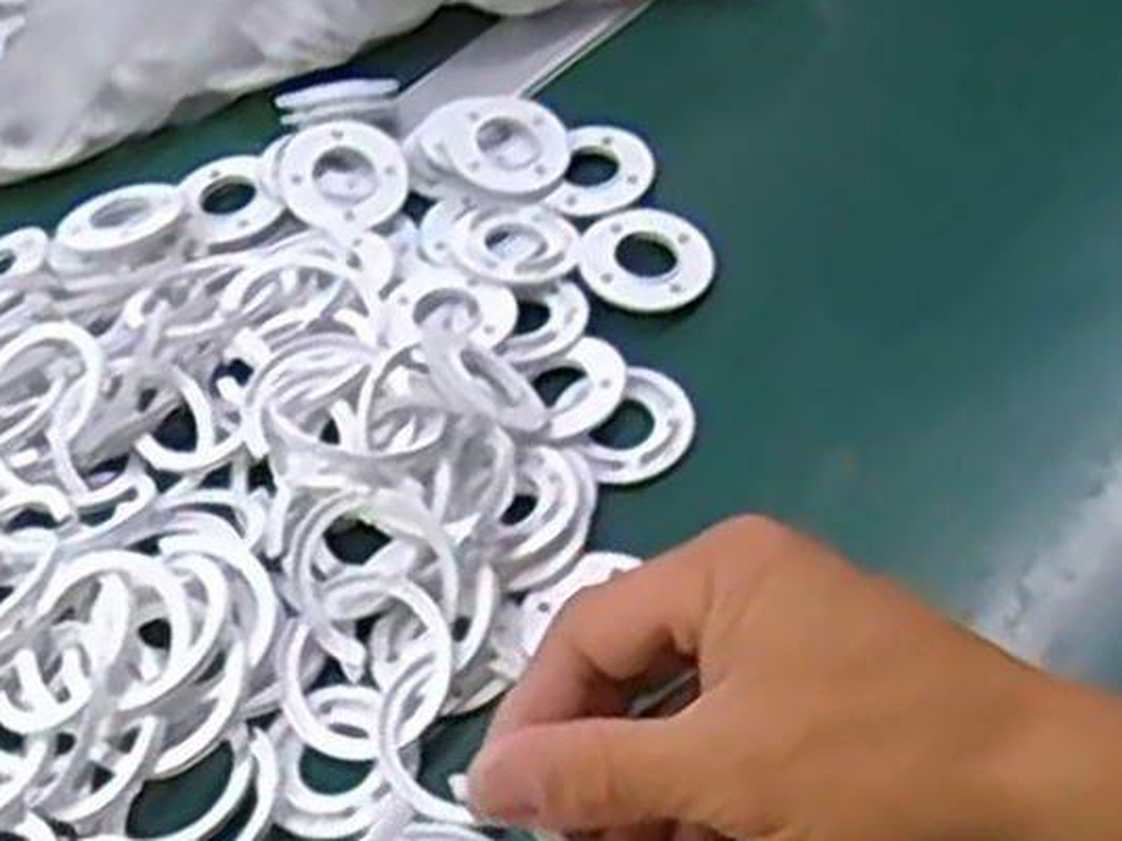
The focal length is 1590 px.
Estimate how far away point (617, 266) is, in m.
0.53
